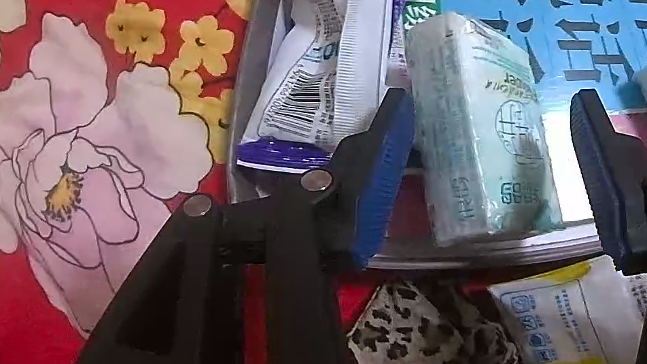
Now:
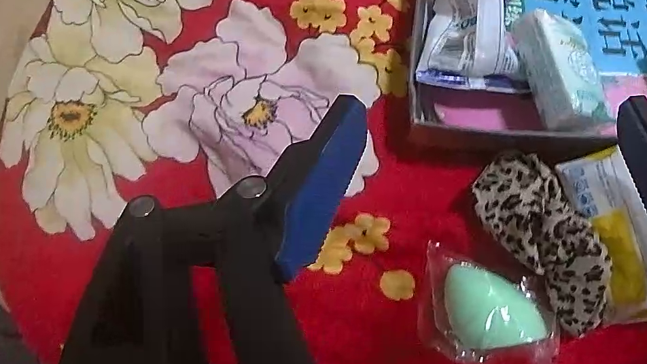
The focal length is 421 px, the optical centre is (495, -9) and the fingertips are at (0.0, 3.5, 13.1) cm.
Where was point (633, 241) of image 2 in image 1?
out of view
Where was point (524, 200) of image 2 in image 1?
out of view
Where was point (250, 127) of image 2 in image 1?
[51, 219]
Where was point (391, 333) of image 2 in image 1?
out of view
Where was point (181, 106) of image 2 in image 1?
out of view
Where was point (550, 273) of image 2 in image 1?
out of view
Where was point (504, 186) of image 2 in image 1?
[397, 347]
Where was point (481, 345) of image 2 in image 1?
out of view
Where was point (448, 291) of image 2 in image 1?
out of view
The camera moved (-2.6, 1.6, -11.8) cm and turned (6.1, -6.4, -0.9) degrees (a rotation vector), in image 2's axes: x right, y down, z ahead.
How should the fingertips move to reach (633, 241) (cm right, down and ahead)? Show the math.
Match in image 1: out of view, so can't triangulate
Depth by eye ≈ 18.7 cm
Right of the camera ≈ 7.3 cm
Down from the camera ≈ 13.4 cm
From the fingertips = (right, down, depth) - fingertips = (7.3, 13.4, 18.7) - (0.0, 3.5, 13.1) = (7.3, 9.9, 5.6) cm
Between the fingers? no
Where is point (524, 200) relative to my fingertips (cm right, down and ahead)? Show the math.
Match in image 1: out of view, so can't triangulate
Depth by eye ≈ 18.6 cm
Right of the camera ≈ 1.4 cm
Down from the camera ≈ 10.2 cm
From the fingertips = (right, down, depth) - fingertips = (1.4, 10.2, 18.6) - (0.0, 3.5, 13.1) = (1.4, 6.7, 5.5) cm
Between the fingers? no
